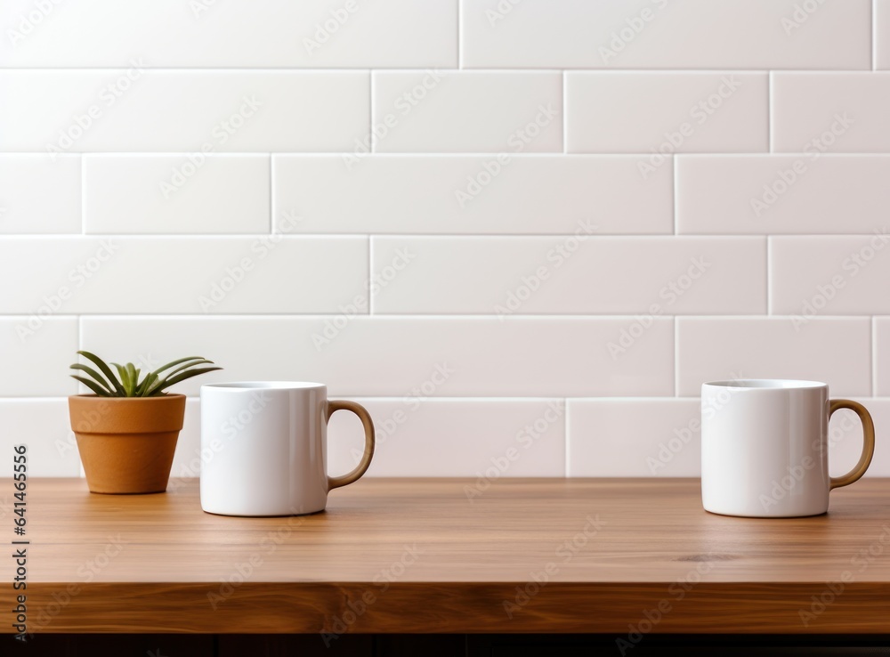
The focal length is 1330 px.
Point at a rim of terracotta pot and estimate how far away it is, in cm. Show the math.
Location: (126, 414)
Edges: (70, 414), (184, 413)
Apparent span = √((184 − 70)² + (414 − 413)²) = 114 px
True span ≈ 8.4 cm
Distance = focal length × true span ÷ apparent span = 1330 × 8.4 ÷ 114 = 98.0 cm
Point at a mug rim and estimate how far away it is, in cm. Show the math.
Location: (766, 384)
Edges: (701, 384), (828, 385)
Apparent span = √((828 − 701)² + (385 − 384)²) = 127 px
True span ≈ 9.1 cm
Distance = focal length × true span ÷ apparent span = 1330 × 9.1 ÷ 127 = 95.3 cm
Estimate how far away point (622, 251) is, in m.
1.080
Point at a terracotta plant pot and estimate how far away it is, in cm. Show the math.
Location: (126, 440)
Edges: (77, 439), (175, 442)
Apparent span = √((175 − 77)² + (442 − 439)²) = 98 px
True span ≈ 7.2 cm
Distance = focal length × true span ÷ apparent span = 1330 × 7.2 ÷ 98 = 97.7 cm
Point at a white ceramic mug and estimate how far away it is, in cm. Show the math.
Location: (771, 447)
Edges: (701, 452), (874, 440)
Apparent span = √((874 − 701)² + (452 − 440)²) = 173 px
True span ≈ 11.6 cm
Distance = focal length × true span ÷ apparent span = 1330 × 11.6 ÷ 173 = 89.2 cm
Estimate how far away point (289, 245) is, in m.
1.082
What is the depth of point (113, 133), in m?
1.084
